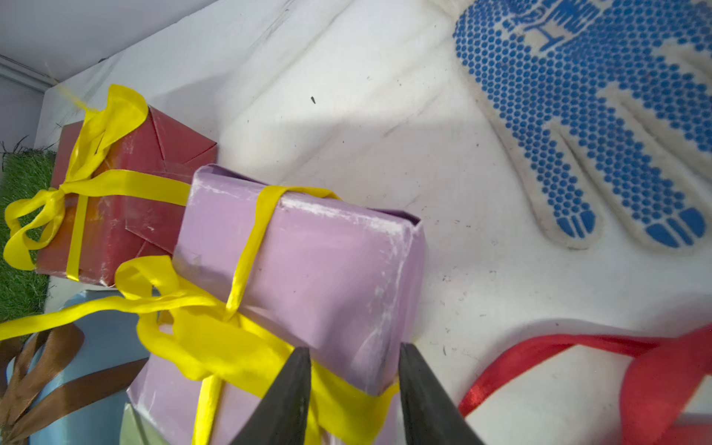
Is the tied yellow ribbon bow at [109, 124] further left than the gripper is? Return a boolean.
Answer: true
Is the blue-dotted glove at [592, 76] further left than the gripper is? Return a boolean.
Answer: false
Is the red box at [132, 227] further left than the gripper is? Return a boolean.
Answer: true
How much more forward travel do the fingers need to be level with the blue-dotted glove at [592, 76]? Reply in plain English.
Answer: The remaining forward travel before the fingers are even with the blue-dotted glove at [592, 76] is 9.1 cm.
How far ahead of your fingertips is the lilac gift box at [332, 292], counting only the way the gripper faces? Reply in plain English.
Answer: To be level with the lilac gift box at [332, 292], the gripper must still advance 1.5 cm.
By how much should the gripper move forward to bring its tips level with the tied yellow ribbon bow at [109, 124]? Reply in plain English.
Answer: The fingertips would draw level with the tied yellow ribbon bow at [109, 124] after a forward move of 13.7 cm.
